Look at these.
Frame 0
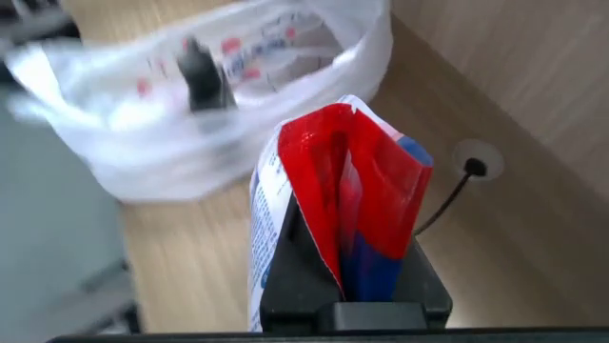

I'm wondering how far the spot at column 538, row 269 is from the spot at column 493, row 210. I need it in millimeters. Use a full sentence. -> The Euclidean distance from the spot at column 493, row 210 to the spot at column 538, row 269 measures 60mm.
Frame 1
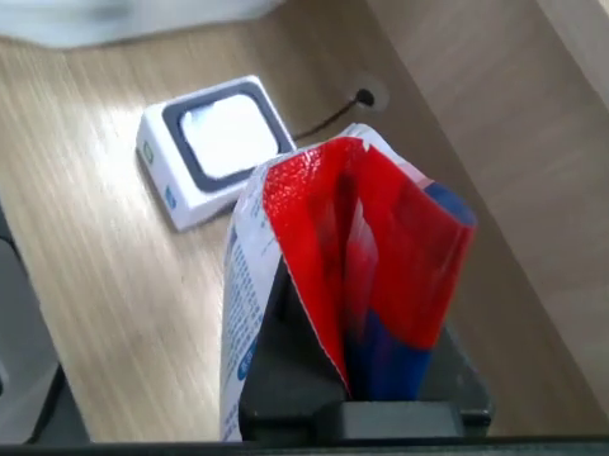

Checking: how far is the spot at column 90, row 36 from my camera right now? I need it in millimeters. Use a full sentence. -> The distance between the lens and the spot at column 90, row 36 is 374mm.
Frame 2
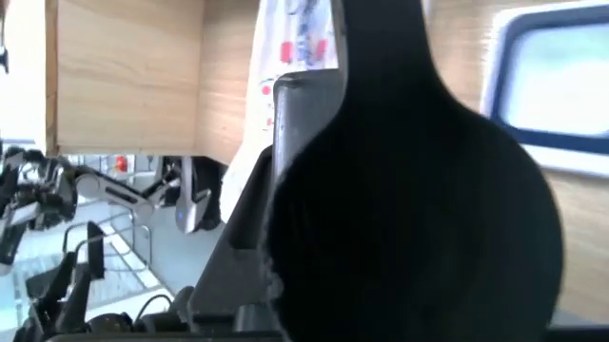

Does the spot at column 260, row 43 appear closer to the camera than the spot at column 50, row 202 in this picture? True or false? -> True.
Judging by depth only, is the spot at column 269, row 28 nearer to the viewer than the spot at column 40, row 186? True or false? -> True.
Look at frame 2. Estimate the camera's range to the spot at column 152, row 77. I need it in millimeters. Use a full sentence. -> Judging by eye, the spot at column 152, row 77 is 601mm from the camera.
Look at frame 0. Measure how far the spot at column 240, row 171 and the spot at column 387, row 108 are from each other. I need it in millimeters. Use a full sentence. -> Measured in 3D, the distance from the spot at column 240, row 171 to the spot at column 387, row 108 is 186mm.
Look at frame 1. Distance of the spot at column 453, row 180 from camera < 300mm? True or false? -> False.
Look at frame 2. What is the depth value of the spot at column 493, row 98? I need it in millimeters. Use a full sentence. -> The distance between the lens and the spot at column 493, row 98 is 250mm.
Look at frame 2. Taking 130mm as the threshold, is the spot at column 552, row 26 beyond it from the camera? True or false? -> True.
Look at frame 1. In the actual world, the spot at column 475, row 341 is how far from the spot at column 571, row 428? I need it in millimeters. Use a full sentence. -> As the crow flies, the spot at column 475, row 341 to the spot at column 571, row 428 is 144mm.
